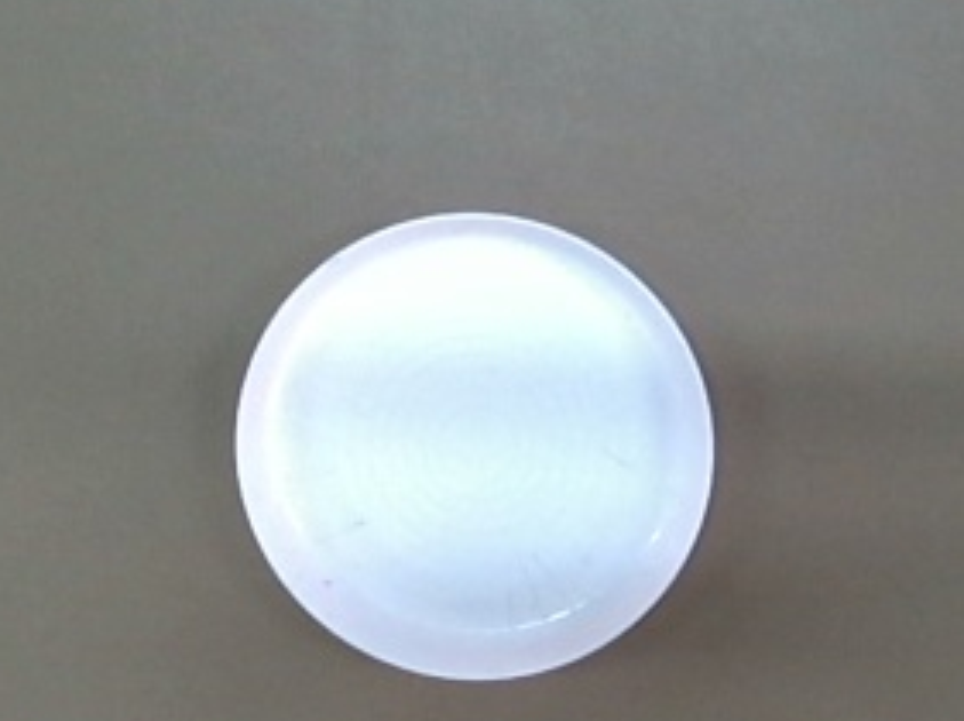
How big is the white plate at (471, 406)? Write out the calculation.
Actual span ≈ 18.5 cm
Opposite edges: (238, 446), (711, 446)
Apparent span = 711 - 238 = 473 px
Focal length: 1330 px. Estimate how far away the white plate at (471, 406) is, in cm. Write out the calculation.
Depth = focal length × actual span / apparent span = 1330 × 18.5 / 473 = 52.0 cm
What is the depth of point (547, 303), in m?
0.51
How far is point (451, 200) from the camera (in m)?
0.51
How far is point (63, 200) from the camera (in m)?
0.52
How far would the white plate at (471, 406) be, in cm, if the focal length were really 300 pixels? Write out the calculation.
Depth = focal length × actual span / apparent span = 300 × 18.5 / 473 = 11.7 cm
